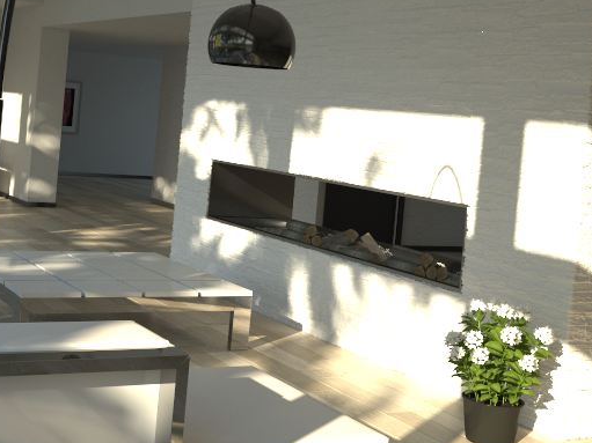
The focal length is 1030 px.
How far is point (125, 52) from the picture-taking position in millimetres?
14951

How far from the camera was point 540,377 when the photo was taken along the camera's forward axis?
444cm

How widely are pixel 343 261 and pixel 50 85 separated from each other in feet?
20.4

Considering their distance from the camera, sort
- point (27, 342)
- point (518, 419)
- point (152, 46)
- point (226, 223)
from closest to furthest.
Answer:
point (27, 342) < point (518, 419) < point (226, 223) < point (152, 46)

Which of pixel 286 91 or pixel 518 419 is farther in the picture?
pixel 286 91

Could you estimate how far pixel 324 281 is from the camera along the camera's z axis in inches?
228

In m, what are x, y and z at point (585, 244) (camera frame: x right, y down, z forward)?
(1.17, 0.09, 4.31)

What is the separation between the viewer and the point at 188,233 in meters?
7.23

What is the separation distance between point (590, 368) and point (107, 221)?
6.68 metres

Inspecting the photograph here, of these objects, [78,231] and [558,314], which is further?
[78,231]

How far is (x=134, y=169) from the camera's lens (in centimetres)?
1640

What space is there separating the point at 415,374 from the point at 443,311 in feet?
1.22

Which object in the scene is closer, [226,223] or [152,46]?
[226,223]

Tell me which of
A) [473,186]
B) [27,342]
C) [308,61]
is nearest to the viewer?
[27,342]

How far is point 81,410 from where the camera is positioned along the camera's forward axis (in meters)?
2.39

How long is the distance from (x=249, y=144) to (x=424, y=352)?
2049 mm

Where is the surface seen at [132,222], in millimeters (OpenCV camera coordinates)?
(-1662, 14, 10407)

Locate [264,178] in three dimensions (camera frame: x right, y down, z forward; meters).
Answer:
(-0.22, -0.30, 7.22)

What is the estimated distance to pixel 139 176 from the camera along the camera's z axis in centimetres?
1645

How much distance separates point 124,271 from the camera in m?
5.55

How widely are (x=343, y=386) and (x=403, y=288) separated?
0.64 meters

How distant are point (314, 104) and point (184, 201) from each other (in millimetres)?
1736

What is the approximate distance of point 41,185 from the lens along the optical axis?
10964mm
